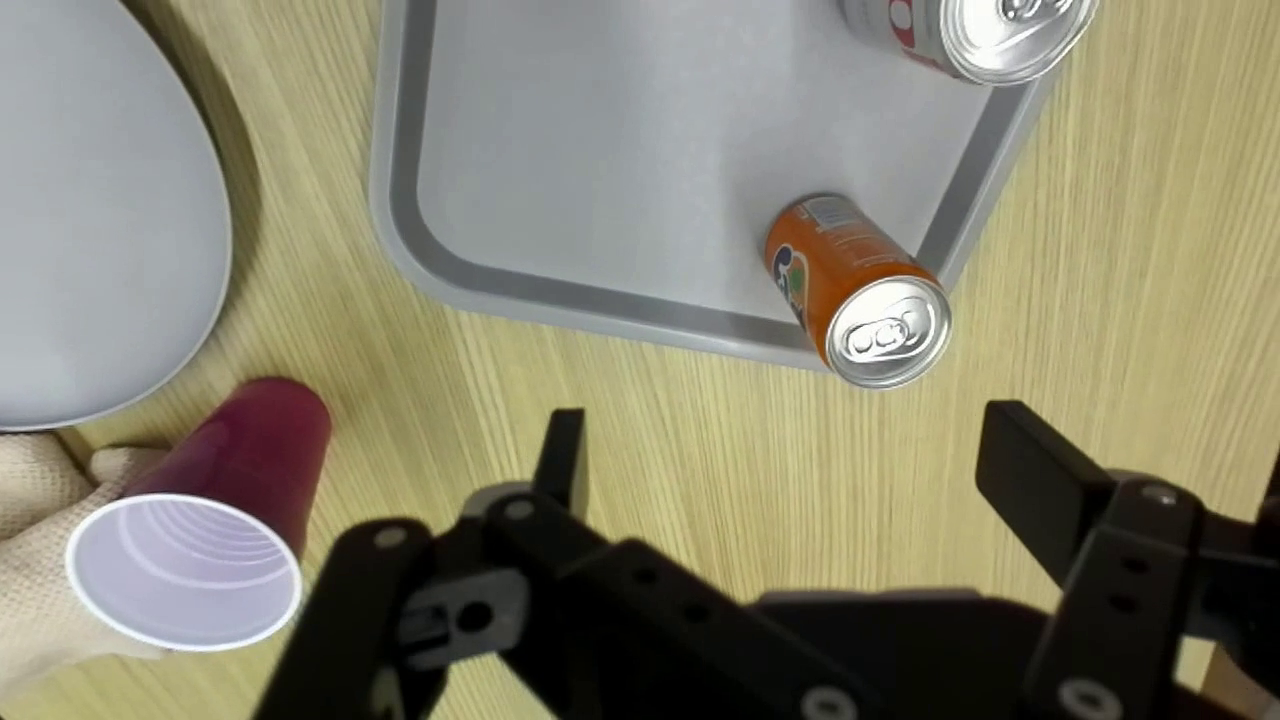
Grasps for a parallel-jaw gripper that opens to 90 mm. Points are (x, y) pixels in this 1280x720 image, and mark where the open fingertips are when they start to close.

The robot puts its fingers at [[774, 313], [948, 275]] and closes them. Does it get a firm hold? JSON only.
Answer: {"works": true}

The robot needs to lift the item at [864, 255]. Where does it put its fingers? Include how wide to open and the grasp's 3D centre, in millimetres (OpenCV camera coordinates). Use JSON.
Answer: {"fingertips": [[792, 354], [936, 245]], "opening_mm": 78, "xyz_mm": [96, -22, 327]}

